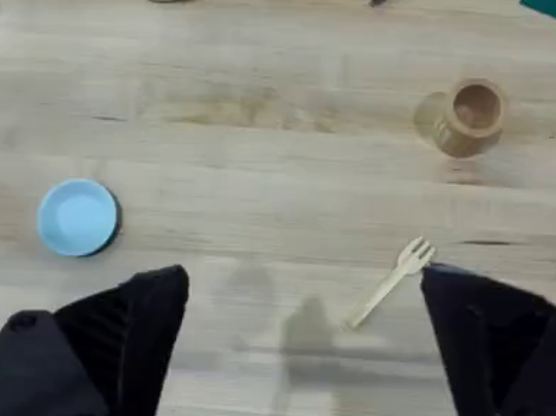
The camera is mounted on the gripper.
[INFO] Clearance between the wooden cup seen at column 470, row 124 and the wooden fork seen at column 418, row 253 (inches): 3.3
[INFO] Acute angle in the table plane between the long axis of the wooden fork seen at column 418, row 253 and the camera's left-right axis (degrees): 44
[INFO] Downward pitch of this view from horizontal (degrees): 76
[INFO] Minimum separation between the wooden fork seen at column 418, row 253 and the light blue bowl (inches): 9.6
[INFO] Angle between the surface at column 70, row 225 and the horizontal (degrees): 2
